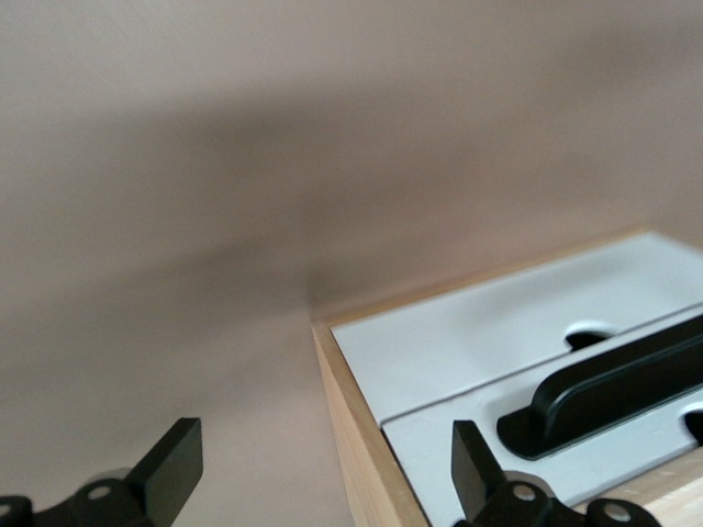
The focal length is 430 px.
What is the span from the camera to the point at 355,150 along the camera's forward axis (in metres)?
0.291

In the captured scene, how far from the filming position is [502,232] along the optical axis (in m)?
0.369

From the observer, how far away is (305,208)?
0.973ft

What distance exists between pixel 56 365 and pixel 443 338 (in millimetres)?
269

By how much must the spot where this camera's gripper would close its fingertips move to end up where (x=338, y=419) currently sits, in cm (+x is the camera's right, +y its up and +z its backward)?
(-0.2, -5.7, -17.0)

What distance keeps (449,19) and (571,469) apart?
274 mm

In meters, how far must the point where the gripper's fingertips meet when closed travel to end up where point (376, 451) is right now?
0.085

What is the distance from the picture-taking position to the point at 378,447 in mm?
239

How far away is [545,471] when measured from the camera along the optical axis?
21.8cm

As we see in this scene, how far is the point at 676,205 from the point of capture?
17.02 inches

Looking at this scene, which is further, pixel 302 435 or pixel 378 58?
pixel 302 435

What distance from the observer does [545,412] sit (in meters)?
0.219

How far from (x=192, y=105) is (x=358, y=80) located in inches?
4.04

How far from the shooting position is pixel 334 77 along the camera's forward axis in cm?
26.4

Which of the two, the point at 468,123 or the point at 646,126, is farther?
the point at 646,126

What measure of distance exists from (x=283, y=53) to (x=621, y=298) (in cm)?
30.6

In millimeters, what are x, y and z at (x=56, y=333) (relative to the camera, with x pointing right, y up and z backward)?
(-195, -42, -275)

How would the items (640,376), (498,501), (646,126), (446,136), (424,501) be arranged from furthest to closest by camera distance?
(646,126) > (446,136) > (640,376) > (424,501) > (498,501)

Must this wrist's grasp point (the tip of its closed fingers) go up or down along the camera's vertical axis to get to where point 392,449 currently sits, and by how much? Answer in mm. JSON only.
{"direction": "down", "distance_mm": 40}

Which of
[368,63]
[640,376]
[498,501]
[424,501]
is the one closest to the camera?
[498,501]

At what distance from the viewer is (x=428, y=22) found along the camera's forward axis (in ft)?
0.881

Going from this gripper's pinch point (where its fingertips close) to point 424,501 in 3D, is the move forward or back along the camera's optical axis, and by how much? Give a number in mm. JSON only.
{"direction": "forward", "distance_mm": 45}

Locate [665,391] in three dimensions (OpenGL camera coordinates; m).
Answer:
(0.179, -0.071, -0.243)

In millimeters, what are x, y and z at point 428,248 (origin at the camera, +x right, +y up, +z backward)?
(61, 16, -349)

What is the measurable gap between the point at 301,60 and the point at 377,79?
0.051 metres

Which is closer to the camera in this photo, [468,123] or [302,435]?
[468,123]

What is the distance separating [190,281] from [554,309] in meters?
0.273
